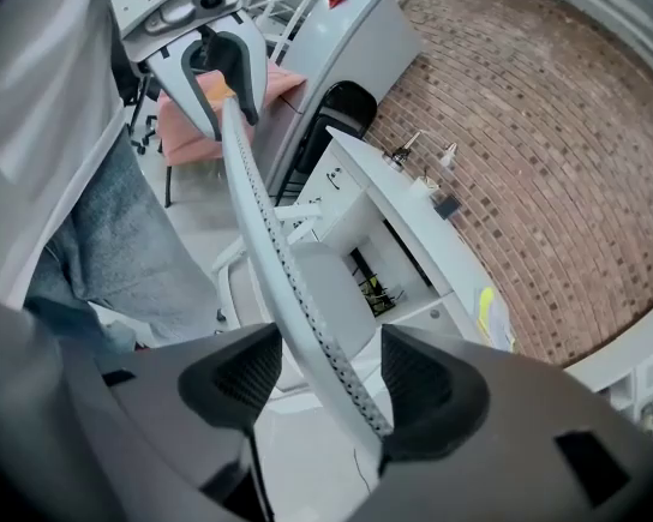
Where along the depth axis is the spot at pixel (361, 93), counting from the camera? 77.7 cm
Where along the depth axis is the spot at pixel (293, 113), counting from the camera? 80.3 cm
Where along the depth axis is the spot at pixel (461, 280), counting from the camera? 52.1 cm
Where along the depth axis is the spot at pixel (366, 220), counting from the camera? 99.3 cm
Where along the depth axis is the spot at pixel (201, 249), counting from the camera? 86.2 cm
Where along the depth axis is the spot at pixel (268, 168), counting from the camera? 109.2 cm
